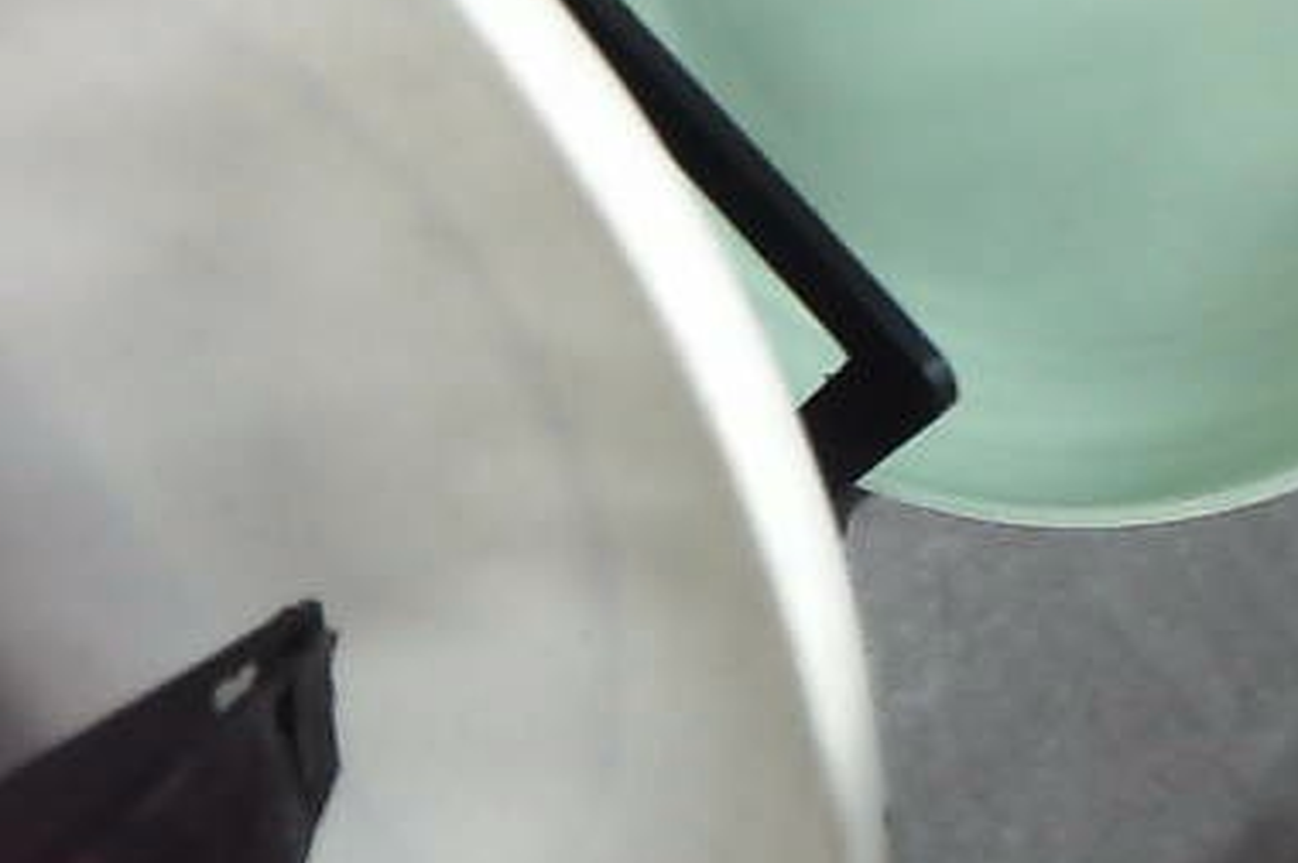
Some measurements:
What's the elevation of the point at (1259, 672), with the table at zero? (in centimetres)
The point at (1259, 672) is 0 cm above the table.

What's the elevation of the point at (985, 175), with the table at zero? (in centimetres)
Measured up from the table, the point at (985, 175) is at 6 cm.

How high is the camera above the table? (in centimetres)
The lens's height over the table is 29 cm.

